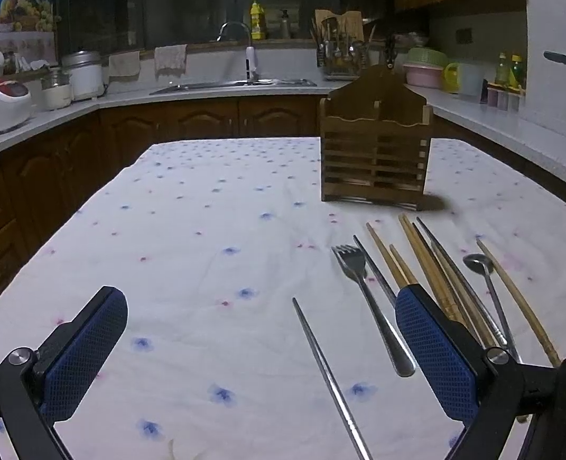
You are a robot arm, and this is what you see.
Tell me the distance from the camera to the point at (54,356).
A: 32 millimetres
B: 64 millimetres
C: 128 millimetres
B
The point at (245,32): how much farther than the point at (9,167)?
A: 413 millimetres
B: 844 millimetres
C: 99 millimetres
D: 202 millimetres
B
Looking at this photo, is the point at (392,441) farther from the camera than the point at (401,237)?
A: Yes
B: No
B
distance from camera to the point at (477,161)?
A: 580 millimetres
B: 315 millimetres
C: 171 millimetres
A
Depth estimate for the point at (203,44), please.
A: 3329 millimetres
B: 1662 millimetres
B
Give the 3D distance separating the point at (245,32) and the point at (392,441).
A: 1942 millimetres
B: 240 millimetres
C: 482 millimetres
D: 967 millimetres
A
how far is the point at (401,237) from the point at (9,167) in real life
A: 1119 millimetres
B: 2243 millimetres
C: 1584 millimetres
A
